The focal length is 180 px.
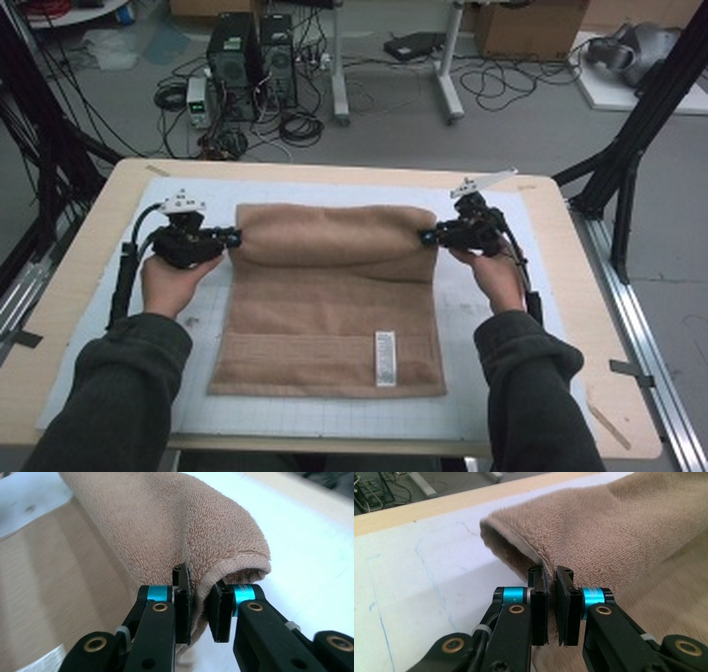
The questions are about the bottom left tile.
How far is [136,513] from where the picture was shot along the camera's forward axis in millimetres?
175

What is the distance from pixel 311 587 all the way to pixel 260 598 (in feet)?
0.536

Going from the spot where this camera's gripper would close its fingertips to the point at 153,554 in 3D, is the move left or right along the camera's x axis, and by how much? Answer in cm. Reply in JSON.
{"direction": "left", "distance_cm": 2.7}

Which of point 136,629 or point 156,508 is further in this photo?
point 156,508

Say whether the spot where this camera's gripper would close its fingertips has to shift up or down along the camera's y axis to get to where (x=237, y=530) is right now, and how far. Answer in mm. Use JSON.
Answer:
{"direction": "up", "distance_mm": 29}

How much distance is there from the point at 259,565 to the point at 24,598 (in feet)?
0.940

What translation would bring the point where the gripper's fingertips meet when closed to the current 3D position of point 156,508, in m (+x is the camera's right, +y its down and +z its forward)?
(-0.028, -0.067, 0.059)

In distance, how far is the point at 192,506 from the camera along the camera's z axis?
5.25 inches

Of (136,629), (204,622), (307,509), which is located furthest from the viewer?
(307,509)

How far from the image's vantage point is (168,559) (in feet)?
0.451

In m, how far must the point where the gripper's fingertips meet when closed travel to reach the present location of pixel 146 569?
0.042

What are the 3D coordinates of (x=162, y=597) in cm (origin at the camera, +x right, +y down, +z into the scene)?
(-0.6, 1.2, 8.1)

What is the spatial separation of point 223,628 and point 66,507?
0.364 m

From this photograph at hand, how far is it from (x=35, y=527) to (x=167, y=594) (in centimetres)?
34.5

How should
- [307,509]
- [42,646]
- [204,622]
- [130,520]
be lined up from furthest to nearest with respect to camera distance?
[307,509] → [42,646] → [130,520] → [204,622]

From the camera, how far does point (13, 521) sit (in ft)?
1.081

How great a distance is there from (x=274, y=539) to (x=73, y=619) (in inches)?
10.62

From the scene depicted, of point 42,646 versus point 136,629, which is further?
point 42,646

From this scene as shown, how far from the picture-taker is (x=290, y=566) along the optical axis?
21.3 centimetres

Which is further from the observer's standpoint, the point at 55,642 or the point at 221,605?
the point at 55,642

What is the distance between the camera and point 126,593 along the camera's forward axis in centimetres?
22.2

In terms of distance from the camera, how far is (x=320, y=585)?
7.76 inches

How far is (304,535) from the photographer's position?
23.3 centimetres

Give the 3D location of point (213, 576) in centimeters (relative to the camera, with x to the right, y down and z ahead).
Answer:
(1.8, 0.2, 8.8)

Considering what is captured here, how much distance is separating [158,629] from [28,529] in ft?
1.208

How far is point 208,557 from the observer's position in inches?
3.70

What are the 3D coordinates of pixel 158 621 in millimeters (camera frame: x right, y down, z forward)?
(-6, 17, 63)
